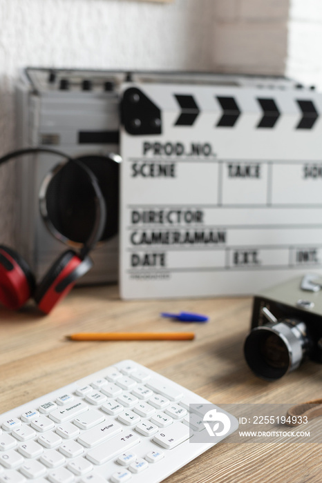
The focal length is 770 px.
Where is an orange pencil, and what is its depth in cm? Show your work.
Location: (133, 336)
Edge pixels: (67, 336), (194, 334)
Span in the image = √((194 − 67)² + (336 − 334)²) = 127 px
True span ≈ 13.3 cm
Depth = focal length × true span ÷ span in the image = 770 × 13.3 ÷ 127 = 80.6 cm
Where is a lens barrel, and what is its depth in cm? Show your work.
Location: (276, 348)
Edge pixels: (249, 366), (305, 329)
Span in the image = √((305 − 249)² + (366 − 329)²) = 67 px
True span ≈ 6.6 cm
Depth = focal length × true span ÷ span in the image = 770 × 6.6 ÷ 67 = 75.9 cm
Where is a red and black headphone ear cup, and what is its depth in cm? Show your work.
Location: (60, 279)
Edge pixels: (38, 306), (86, 257)
Span in the image = √((86 − 38)² + (306 − 257)²) = 69 px
True span ≈ 7.6 cm
Depth = focal length × true span ÷ span in the image = 770 × 7.6 ÷ 69 = 84.8 cm
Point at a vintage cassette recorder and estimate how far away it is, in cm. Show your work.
Location: (170, 163)
Edge pixels: (19, 146), (321, 192)
Span in the image = √((321 − 19)² + (192 − 146)²) = 305 px
True span ≈ 36.1 cm
Depth = focal length × true span ÷ span in the image = 770 × 36.1 ÷ 305 = 91.1 cm
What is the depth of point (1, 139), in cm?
97.8
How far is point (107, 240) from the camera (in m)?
0.946
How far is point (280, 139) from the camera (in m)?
0.914
